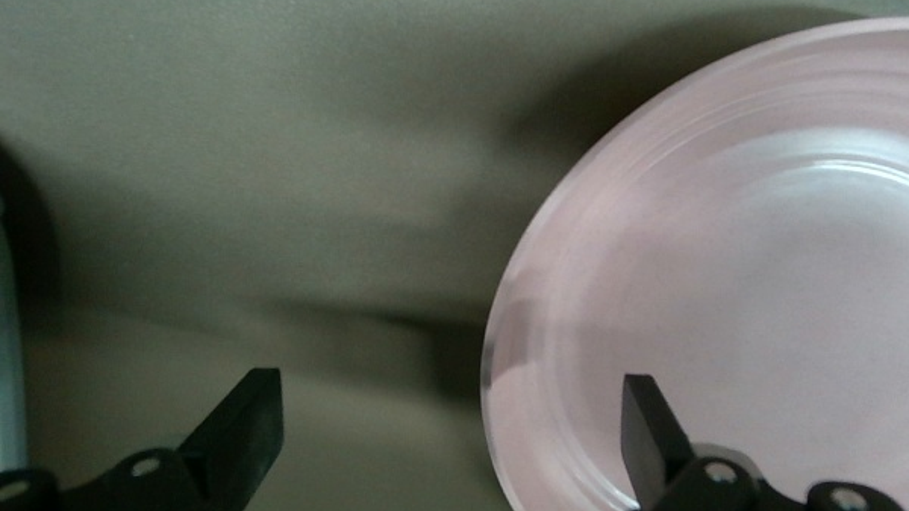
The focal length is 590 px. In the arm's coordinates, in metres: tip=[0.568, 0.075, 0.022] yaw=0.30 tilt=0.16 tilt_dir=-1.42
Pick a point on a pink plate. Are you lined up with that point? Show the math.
Pink plate: pixel (759, 299)
Going straight down, the gripper lands at: (459, 356)
Gap right in the picture ≈ 0.093 m
Gap up in the picture ≈ 0.022 m
Picture right, in the arm's axes = (cos(yaw), sin(yaw)) = (cos(0.30), sin(0.30)) = (0.955, 0.296)
Picture up, in the arm's axes = (-sin(yaw), cos(yaw)) = (-0.296, 0.955)
Move = gap right × picture right + gap up × picture up = 0.093 × (0.955, 0.296) + 0.022 × (-0.296, 0.955) = (0.082, 0.049) m
Goal = tip + move = (0.568, 0.075) + (0.082, 0.049) = (0.650, 0.124) m
Distance to move = √(0.082² + 0.049²) = 0.096 m
Lined up (within 0.02 m)? 0.096 ≥ 0.02, so no
